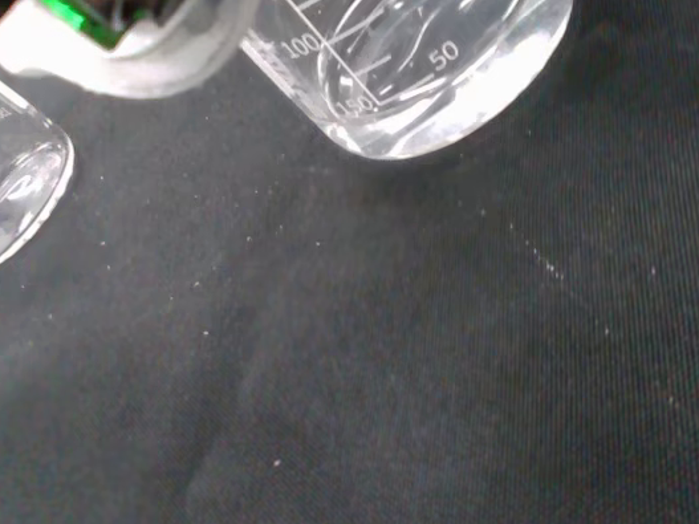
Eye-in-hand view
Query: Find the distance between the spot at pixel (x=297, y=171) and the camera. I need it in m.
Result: 0.193 meters
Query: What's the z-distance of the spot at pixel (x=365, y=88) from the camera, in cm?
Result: 15.2 centimeters
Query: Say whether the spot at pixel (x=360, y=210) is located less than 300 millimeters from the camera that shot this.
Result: yes
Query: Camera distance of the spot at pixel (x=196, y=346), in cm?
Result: 17.8 centimeters
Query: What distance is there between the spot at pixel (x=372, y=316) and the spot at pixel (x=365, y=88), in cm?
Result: 4.3 centimeters
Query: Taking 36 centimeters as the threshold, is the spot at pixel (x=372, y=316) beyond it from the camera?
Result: no
